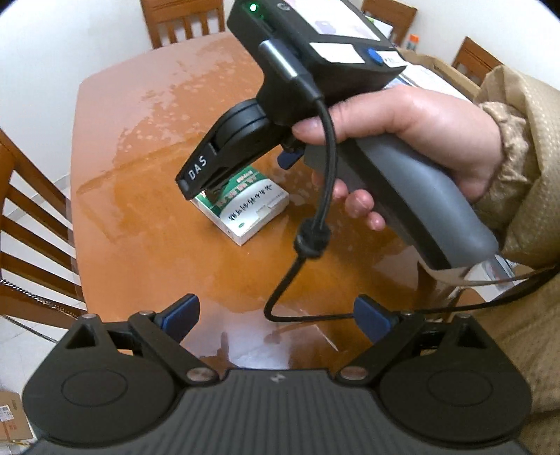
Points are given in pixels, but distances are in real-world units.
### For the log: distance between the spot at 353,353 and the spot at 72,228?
Approximately 322 mm.

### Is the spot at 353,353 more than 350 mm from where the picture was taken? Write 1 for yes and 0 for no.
0

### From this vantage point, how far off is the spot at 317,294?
Approximately 223 mm.

